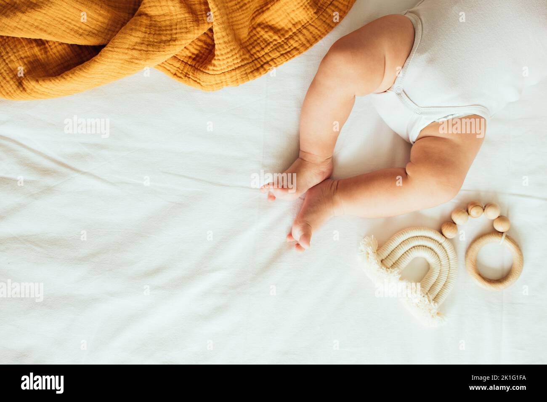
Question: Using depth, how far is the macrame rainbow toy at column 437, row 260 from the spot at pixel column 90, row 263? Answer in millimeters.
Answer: About 407 mm.

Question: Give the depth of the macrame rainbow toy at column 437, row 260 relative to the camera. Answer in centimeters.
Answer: About 64.8 cm.

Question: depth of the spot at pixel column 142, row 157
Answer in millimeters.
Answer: About 644 mm.

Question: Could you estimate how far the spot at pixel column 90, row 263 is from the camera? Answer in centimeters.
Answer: About 63.5 cm.

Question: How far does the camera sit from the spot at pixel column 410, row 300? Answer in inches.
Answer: About 25.3 in.

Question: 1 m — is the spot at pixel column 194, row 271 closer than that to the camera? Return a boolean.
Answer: True

